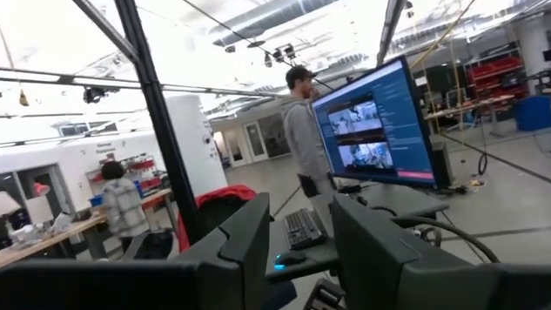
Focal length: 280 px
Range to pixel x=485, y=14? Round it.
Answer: It's 5.0 meters away.
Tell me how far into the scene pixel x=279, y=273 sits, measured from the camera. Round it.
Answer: Estimated at 1.1 meters.
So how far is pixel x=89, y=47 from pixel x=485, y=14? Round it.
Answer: I get 6.4 meters.
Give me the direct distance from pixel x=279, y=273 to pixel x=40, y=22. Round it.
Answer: It comes to 3.7 meters.
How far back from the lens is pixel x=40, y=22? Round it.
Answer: I'd estimate 3.0 meters.
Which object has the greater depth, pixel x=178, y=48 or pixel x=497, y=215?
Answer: Pixel x=178, y=48 sits farther back.
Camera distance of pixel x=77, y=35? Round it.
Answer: Close to 3.4 meters.
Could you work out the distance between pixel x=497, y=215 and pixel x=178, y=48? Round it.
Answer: Roughly 4.4 meters.
